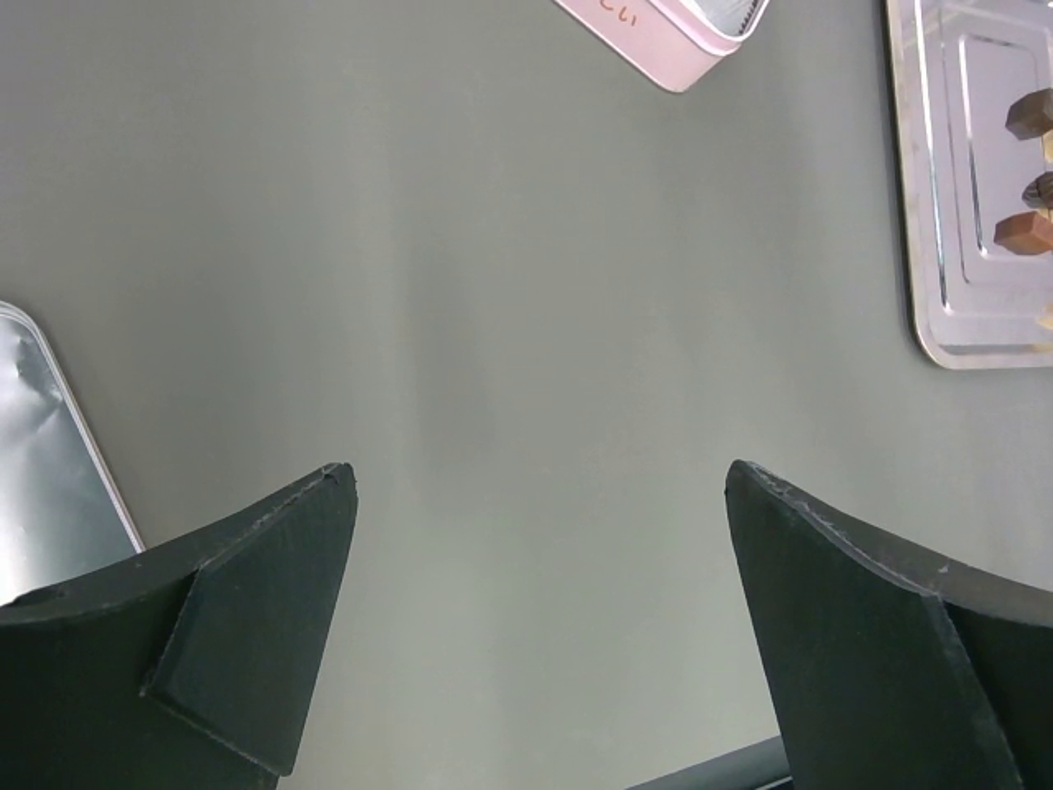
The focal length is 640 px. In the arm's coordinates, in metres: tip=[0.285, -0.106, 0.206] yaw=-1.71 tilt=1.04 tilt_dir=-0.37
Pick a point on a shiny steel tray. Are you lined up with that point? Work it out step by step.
Shiny steel tray: pixel (68, 527)
Spot straight below the gripper: (410, 477)
Offset right in the picture ≈ -0.142 m
Offset up in the picture ≈ -0.021 m
Picture right, in the arm's axes = (cos(yaw), sin(yaw)) = (cos(-1.71), sin(-1.71)) = (-0.139, -0.990)
Picture up, in the arm's axes = (-sin(yaw), cos(yaw)) = (0.990, -0.139)
Move = offset right × picture right + offset up × picture up = -0.142 × (-0.139, -0.990) + (-0.021) × (0.990, -0.139) = (-0.001, 0.143) m
New position = tip + move = (0.285, -0.106) + (-0.001, 0.143) = (0.284, 0.037) m
Distance to move = √((-0.001)² + 0.143²) = 0.143 m
Lined up (within 0.02 m)? 0.143 ≥ 0.02, so no
